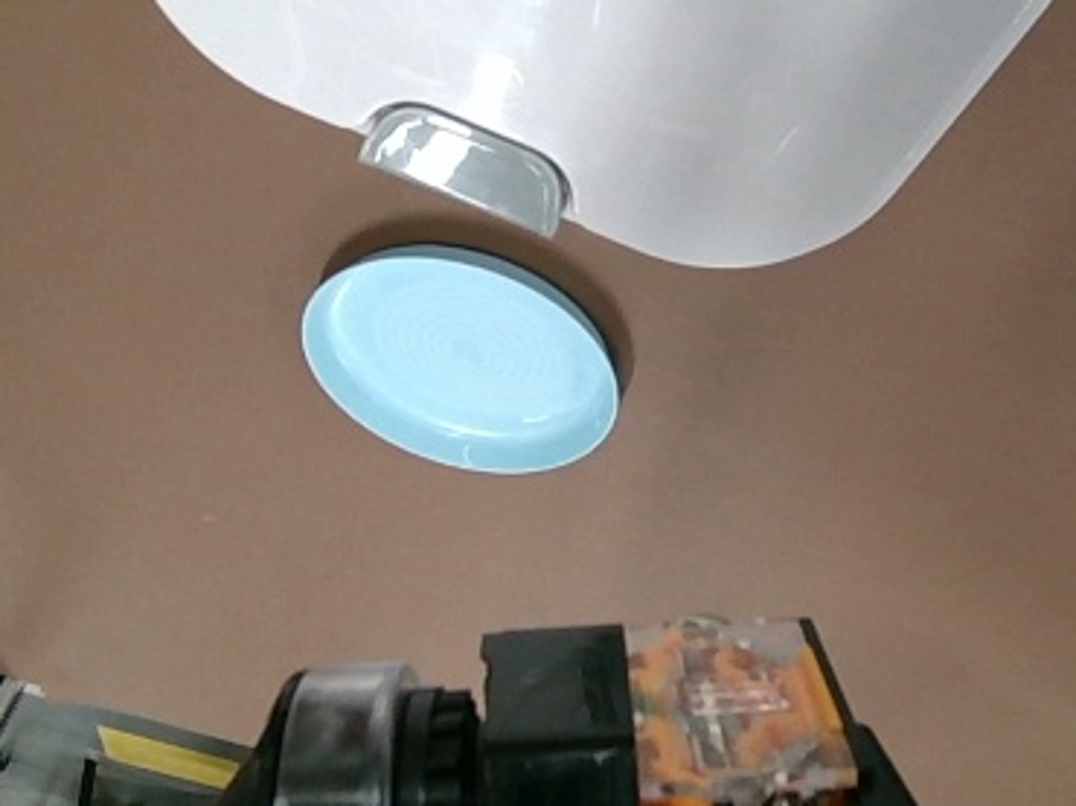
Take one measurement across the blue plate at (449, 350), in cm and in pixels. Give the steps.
True span ~ 18.5 cm
Edges: (307, 306), (616, 409)
Apparent span = sqrt((616 - 307)**2 + (409 - 306)**2) = 326 px
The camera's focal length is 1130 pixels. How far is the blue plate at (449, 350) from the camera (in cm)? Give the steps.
Depth = focal length * true span / apparent span = 1130 * 18.5 / 326 = 64.1 cm
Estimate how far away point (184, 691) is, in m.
1.146
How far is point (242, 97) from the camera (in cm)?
54.4
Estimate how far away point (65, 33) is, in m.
0.533
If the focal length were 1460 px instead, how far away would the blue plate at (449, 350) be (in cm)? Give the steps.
Depth = focal length * true span / apparent span = 1460 * 18.5 / 326 = 82.9 cm
